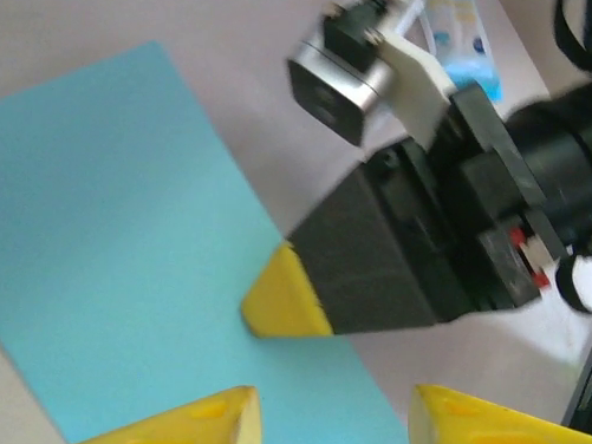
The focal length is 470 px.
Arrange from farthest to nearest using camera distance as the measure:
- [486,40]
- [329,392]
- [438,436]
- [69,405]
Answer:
1. [486,40]
2. [329,392]
3. [69,405]
4. [438,436]

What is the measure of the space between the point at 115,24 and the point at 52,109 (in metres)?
0.055

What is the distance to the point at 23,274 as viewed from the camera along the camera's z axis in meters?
0.166

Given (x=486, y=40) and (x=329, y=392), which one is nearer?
(x=329, y=392)

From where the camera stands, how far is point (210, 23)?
249mm

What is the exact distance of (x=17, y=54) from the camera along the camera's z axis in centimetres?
18.9

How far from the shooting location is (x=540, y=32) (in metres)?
0.521

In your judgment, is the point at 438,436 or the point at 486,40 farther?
the point at 486,40

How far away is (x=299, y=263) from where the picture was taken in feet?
0.504

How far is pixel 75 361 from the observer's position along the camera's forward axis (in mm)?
166

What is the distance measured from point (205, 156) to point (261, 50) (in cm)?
8.1

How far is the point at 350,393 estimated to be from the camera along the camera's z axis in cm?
22.4

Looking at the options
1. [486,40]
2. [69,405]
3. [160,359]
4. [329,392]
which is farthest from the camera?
[486,40]

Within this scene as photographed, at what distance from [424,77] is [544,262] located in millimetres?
79

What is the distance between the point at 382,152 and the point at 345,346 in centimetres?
11.3

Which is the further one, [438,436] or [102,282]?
[102,282]

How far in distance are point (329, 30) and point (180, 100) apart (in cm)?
8.4

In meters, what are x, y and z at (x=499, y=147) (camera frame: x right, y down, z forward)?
(0.059, -0.022, 0.132)

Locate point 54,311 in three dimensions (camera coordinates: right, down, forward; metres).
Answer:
(-0.085, 0.032, 0.168)

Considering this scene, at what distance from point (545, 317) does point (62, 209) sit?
33.3cm

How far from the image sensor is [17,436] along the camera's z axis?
151 mm

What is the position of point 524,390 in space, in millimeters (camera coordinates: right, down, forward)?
(155, 115, 302)

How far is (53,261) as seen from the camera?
173 mm
